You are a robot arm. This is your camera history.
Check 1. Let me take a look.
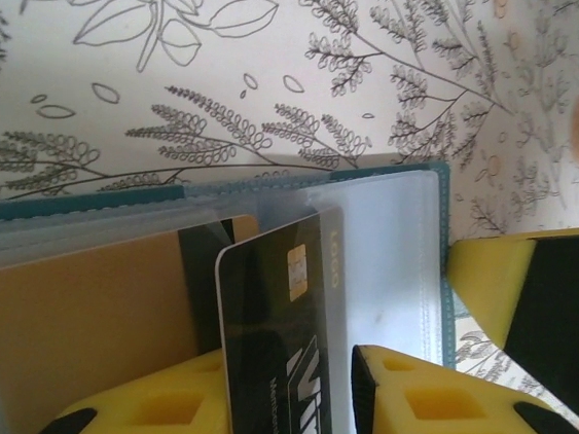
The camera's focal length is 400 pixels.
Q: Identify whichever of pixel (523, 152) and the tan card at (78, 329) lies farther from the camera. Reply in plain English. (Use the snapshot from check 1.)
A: Pixel (523, 152) is the more distant one.
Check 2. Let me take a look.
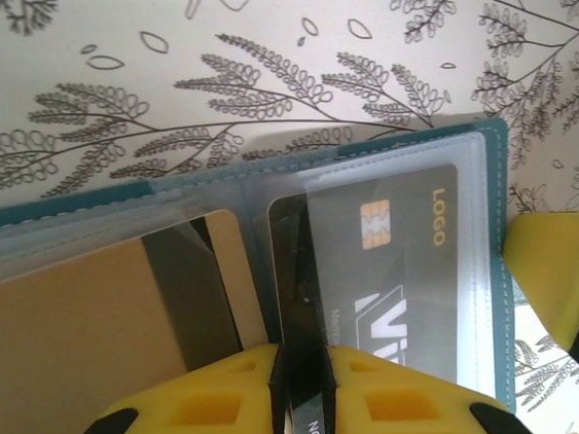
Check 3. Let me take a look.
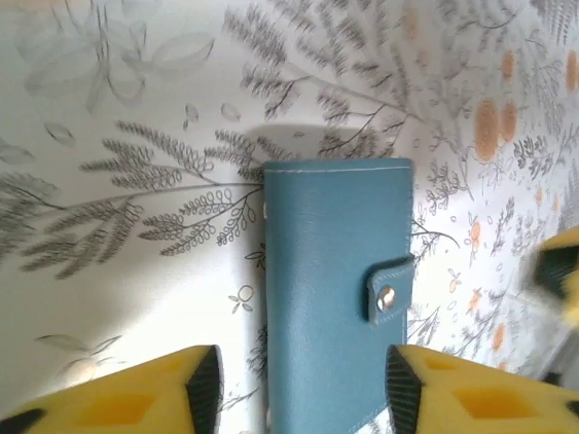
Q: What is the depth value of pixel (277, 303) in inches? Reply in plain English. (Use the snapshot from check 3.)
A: 4.9 inches.
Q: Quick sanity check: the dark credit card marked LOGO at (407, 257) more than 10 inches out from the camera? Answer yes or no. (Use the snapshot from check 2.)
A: No
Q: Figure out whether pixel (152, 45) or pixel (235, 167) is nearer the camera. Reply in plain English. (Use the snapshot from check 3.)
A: It's pixel (152, 45).
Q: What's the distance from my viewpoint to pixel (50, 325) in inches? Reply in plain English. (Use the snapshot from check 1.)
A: Maybe 2.9 inches.
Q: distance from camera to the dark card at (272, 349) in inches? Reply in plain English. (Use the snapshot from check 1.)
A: 3.1 inches or so.
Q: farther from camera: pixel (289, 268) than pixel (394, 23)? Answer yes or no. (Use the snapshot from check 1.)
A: No
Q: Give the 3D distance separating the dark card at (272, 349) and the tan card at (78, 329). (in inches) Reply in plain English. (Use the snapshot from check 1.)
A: Approximately 1.5 inches.
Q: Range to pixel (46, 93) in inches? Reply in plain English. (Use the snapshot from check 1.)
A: That's 3.0 inches.
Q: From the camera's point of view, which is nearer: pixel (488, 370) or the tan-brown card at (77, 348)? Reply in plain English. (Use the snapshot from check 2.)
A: The tan-brown card at (77, 348), it seems.
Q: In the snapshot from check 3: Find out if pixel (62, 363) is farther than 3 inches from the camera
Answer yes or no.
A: Yes
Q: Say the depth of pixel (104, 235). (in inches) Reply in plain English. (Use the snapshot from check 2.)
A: Maybe 3.0 inches.
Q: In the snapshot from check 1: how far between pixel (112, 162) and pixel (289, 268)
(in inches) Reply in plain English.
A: I'd say 1.7 inches.
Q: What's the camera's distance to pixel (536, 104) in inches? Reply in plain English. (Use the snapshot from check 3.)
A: It's 12.7 inches away.
